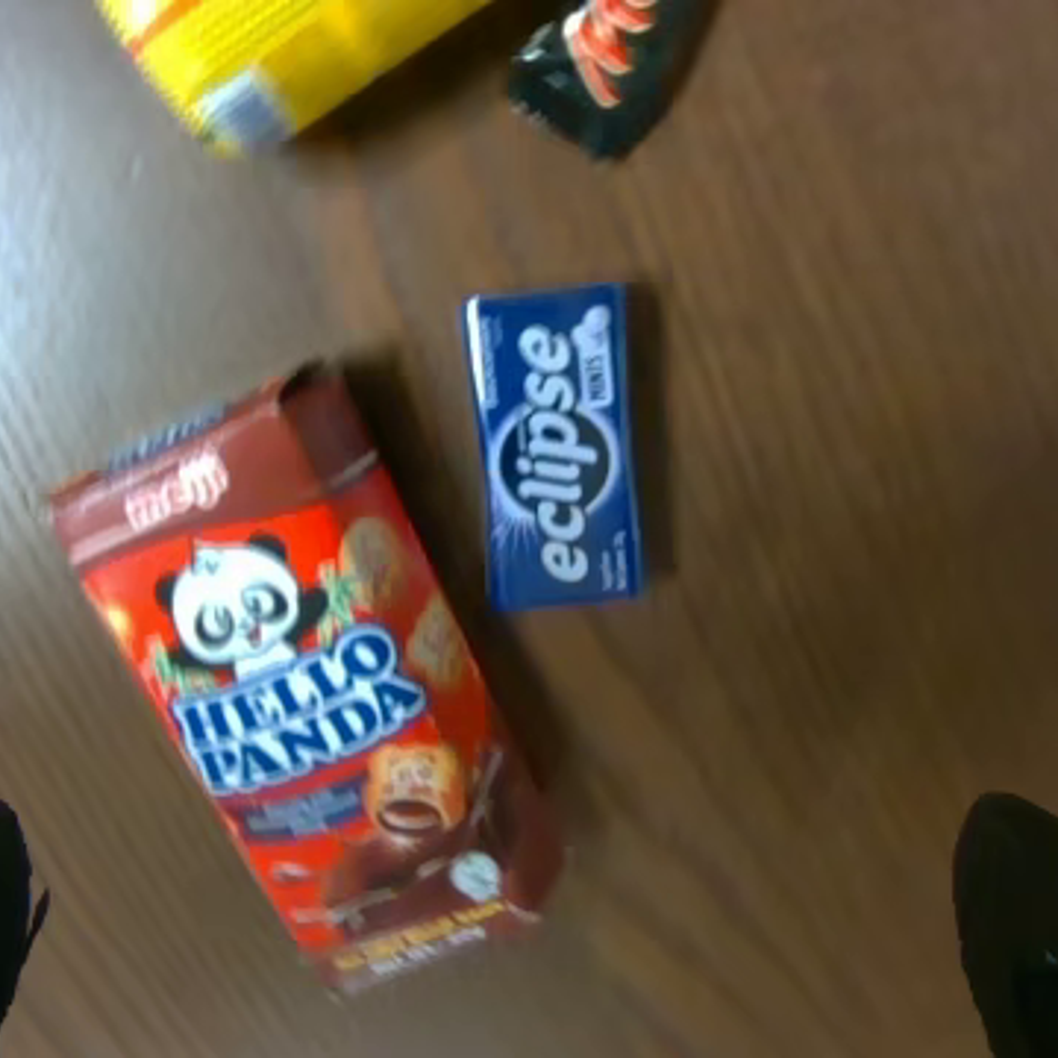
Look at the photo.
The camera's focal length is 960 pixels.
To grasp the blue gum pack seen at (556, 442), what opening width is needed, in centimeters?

3.6

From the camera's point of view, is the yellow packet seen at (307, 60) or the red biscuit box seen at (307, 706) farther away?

red biscuit box

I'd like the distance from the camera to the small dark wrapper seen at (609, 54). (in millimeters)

212

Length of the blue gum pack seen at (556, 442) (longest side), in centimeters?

7.6

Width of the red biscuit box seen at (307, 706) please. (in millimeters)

72

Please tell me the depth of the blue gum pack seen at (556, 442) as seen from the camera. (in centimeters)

22.7

